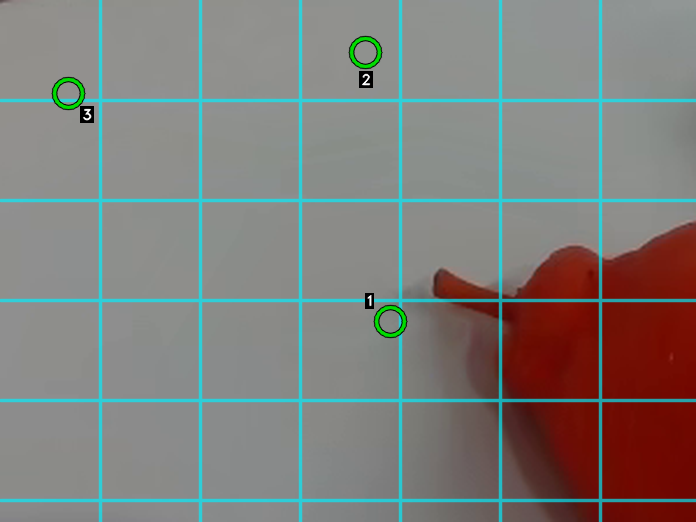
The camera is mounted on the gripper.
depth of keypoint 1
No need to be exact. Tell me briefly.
Maybe 0.30 m.

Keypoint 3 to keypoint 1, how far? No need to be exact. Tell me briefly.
Around 0.09 m.

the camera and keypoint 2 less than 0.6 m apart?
Yes.

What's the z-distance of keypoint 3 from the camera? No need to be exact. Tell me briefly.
Keypoint 3 sits about 0.32 m away.

